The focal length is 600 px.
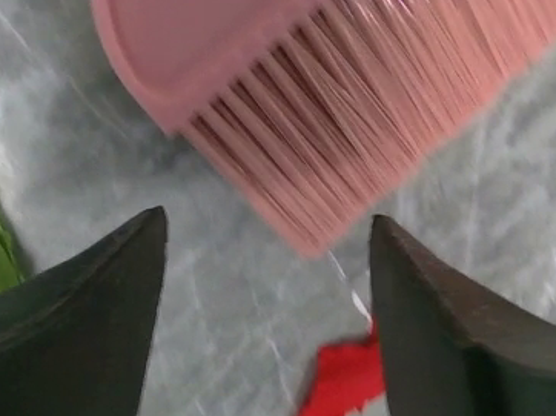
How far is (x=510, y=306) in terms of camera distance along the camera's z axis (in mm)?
92

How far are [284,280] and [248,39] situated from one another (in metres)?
0.085

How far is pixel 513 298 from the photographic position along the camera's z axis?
24.4 centimetres

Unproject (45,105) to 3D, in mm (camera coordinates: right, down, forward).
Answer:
(-57, -25, 147)

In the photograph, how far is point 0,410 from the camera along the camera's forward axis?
0.067m

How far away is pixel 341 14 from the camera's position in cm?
15.1

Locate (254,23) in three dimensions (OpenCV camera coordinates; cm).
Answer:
(-0.6, -4.5, 14.4)

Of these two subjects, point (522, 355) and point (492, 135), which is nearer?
point (522, 355)

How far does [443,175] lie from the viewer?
199mm

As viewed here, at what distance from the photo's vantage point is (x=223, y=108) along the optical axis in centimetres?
15.5

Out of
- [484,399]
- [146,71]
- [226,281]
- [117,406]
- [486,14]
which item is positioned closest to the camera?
[484,399]

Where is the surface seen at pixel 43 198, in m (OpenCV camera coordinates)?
(-0.061, -0.003, 0.159)

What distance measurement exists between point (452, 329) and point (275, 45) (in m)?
0.094

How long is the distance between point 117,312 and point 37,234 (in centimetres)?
6.6

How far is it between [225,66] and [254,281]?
7.7cm

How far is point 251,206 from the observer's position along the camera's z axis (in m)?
0.181

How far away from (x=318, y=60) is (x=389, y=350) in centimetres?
7.8

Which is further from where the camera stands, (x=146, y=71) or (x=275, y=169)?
(x=275, y=169)

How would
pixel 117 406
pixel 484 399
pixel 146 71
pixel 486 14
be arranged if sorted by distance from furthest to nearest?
1. pixel 486 14
2. pixel 146 71
3. pixel 117 406
4. pixel 484 399

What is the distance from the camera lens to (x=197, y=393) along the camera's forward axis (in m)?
0.213

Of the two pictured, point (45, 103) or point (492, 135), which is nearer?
point (45, 103)

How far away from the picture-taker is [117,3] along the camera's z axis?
0.136 meters

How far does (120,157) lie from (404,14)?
84 millimetres
